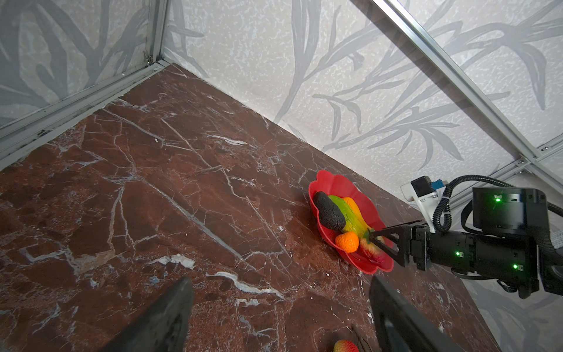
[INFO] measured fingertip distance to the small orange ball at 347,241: 14in.
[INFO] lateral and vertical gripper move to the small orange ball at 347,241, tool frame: 6in to the right / 8in down.
